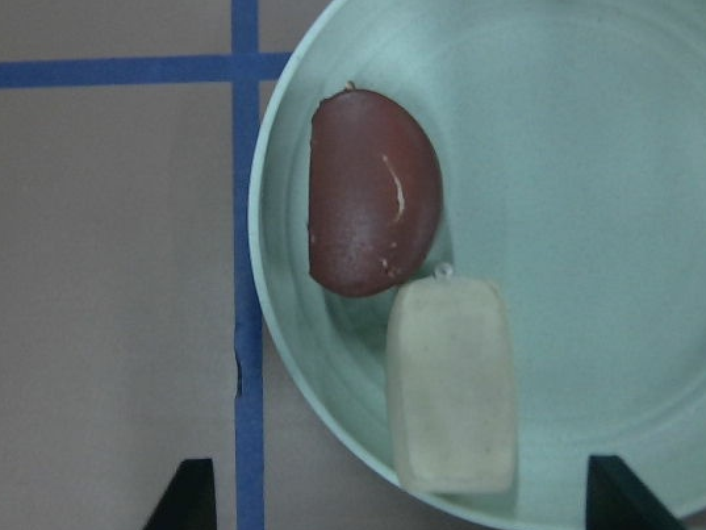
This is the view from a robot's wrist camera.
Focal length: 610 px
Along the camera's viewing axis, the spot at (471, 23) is 8.1 in out.
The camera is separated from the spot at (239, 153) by 8.6 in.
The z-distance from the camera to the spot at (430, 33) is 8.1 in.
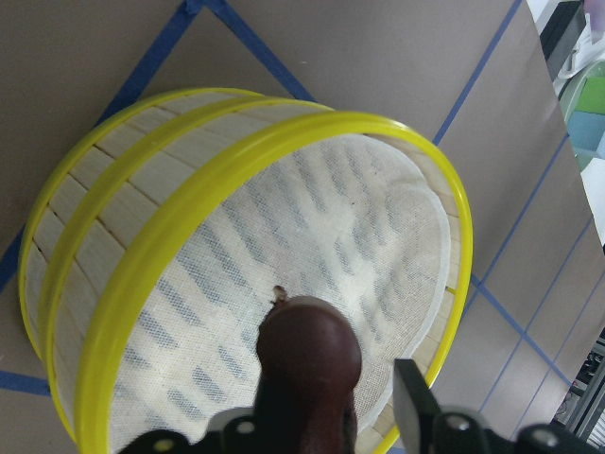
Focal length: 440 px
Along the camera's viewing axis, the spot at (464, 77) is 15.9 in out.
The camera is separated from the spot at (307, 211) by 8.6 in.
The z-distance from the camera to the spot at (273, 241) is 8.3 in.
